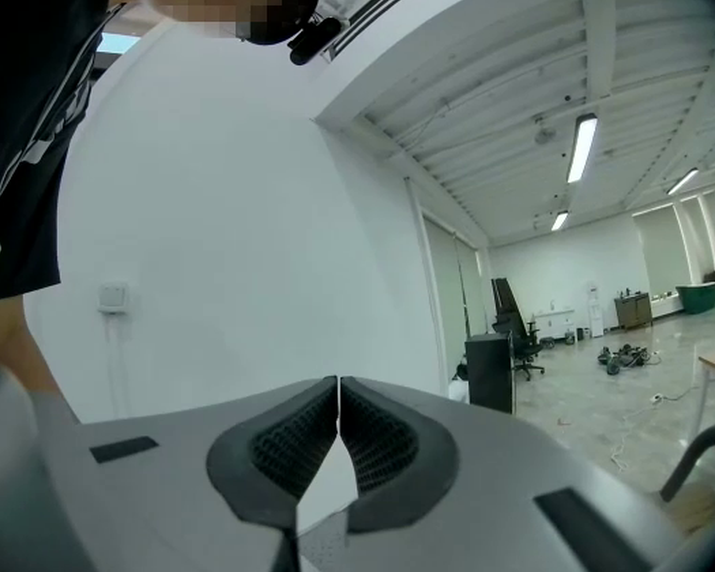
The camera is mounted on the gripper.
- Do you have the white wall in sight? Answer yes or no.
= Yes.
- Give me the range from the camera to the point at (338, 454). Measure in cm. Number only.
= 78.9
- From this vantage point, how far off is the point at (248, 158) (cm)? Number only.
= 71.1
